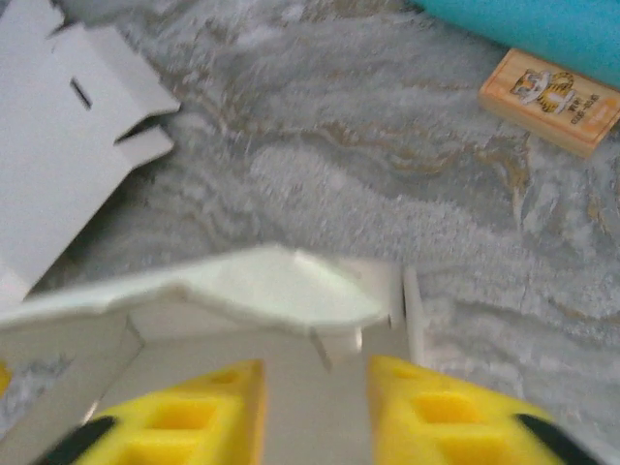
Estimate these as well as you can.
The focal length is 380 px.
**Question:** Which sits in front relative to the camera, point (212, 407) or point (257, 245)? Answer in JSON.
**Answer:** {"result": "point (212, 407)"}

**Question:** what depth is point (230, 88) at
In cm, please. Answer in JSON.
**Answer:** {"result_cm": 28.0}

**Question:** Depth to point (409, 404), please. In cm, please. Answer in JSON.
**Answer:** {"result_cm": 6.8}

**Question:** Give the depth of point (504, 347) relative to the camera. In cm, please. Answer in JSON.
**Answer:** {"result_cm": 18.0}

